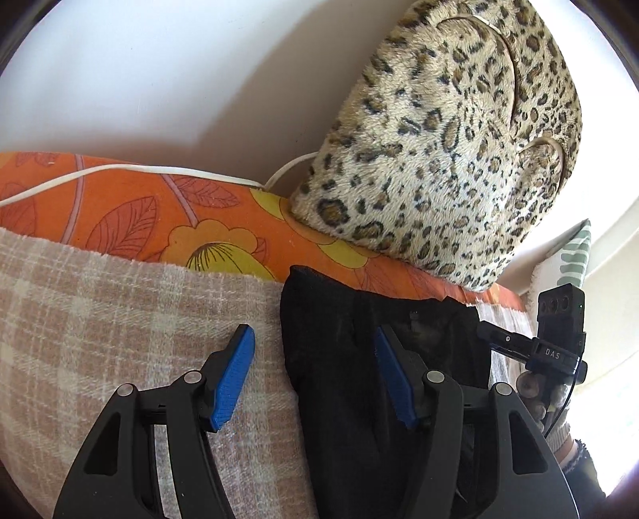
Query: Pick the farther one: the leopard cushion located at (443, 160) or the spot at pixel (110, 339).
Result: The leopard cushion located at (443, 160)
Query: Pick the farther one: the spot at pixel (154, 326) or the spot at pixel (309, 302).
Result: The spot at pixel (309, 302)
Query: Pick the farther one: the spot at pixel (475, 304) or the spot at pixel (386, 310).
Result: The spot at pixel (475, 304)
Query: Pick the farther one: the spot at pixel (431, 72) or the spot at pixel (169, 132).
Result: The spot at pixel (169, 132)
Query: Roughly how far is the spot at pixel (475, 304) from the leopard cushion located at (443, 160) in the actual scene?
Result: 22.6 centimetres
